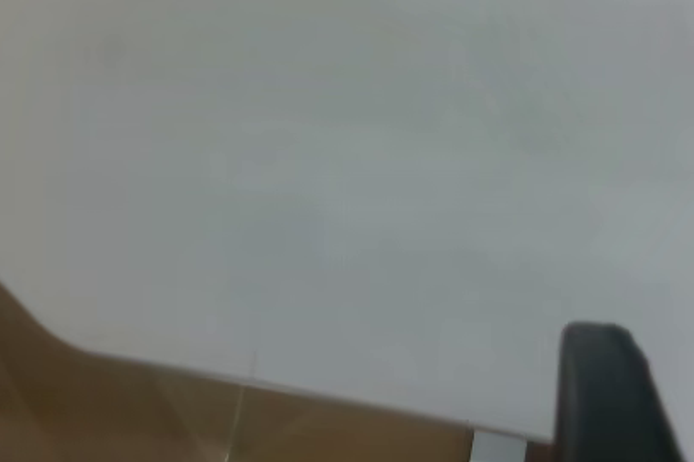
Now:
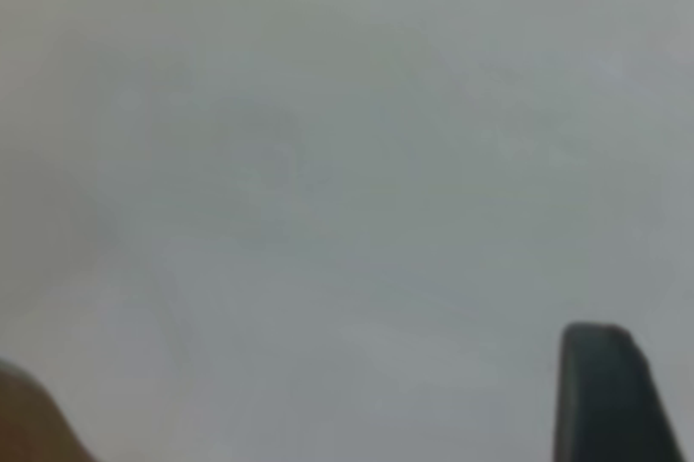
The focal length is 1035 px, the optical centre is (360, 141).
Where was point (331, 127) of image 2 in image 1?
out of view
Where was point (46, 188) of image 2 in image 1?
out of view
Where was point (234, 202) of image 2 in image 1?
[153, 56]
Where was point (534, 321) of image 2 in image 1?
[478, 134]
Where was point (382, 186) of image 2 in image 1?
[306, 17]
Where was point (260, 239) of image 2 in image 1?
[186, 92]
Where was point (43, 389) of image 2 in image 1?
out of view
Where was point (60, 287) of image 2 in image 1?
out of view
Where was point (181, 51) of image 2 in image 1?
out of view
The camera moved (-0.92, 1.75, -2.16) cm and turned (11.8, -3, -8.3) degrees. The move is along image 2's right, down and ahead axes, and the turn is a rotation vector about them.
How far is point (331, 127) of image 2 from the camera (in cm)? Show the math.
In image 1: out of view, so can't triangulate
Depth by eye ≈ 49.9 cm
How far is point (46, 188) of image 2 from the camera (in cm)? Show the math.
In image 1: out of view, so can't triangulate
Depth by eye ≈ 48.0 cm
